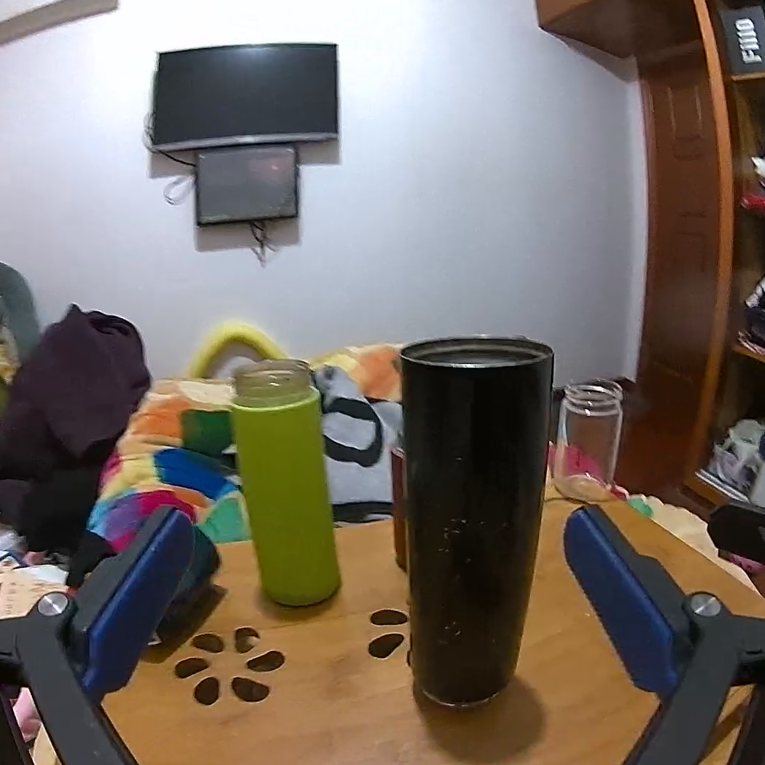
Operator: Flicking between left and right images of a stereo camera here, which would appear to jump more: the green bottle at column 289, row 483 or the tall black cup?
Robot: the tall black cup
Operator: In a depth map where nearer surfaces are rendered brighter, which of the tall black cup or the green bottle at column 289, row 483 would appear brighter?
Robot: the tall black cup
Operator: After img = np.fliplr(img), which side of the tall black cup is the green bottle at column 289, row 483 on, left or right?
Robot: right
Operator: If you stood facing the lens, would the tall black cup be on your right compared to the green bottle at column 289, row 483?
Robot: no
